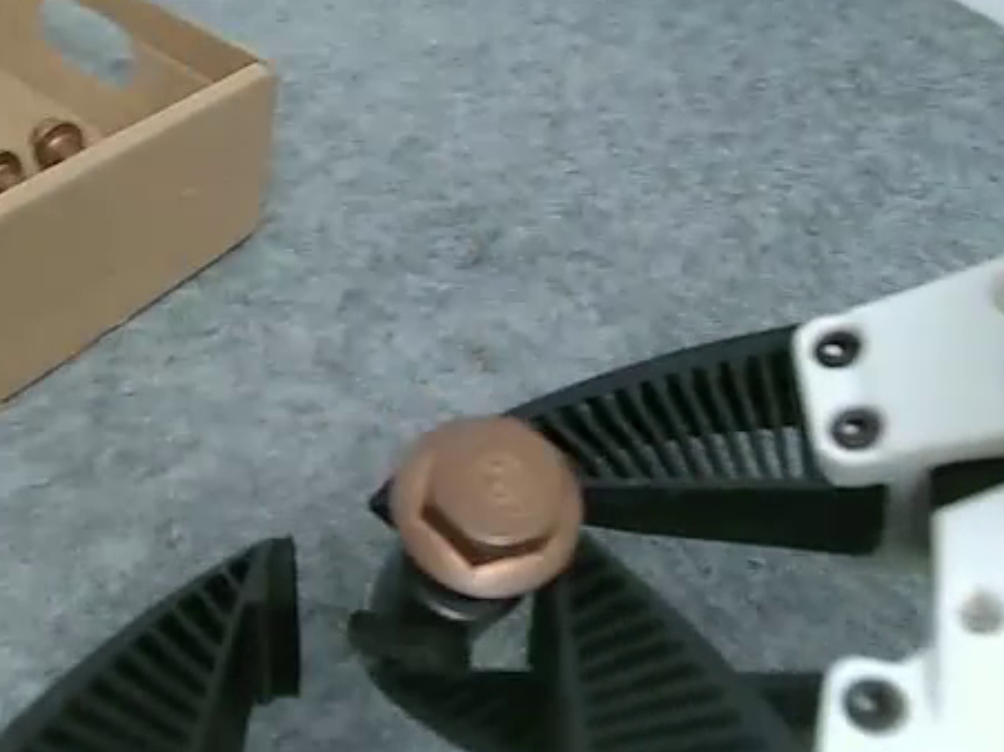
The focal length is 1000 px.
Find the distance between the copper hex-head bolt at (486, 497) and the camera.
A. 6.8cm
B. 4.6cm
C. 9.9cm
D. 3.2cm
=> C
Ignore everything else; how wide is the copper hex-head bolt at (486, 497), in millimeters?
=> 20mm
